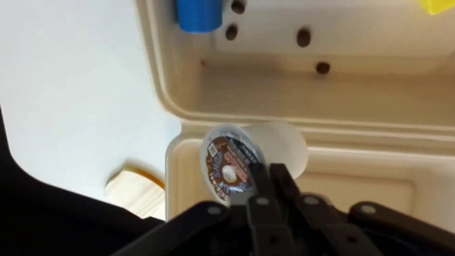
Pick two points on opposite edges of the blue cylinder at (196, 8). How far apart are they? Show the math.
Physical size ≈ 3.0 cm
Edges: (176, 8), (221, 8)
Size in pixels = 221 − 176 = 45 px
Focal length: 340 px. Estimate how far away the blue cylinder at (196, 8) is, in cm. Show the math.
Depth = focal length × physical size ÷ size in pixels = 340 × 3.0 ÷ 45 = 22.7 cm
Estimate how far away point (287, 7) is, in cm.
22.6
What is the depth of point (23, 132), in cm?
36.7
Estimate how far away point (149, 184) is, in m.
0.375
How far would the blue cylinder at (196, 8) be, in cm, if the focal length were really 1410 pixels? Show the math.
Depth = focal length × physical size ÷ size in pixels = 1410 × 3.0 ÷ 45 = 94.0 cm
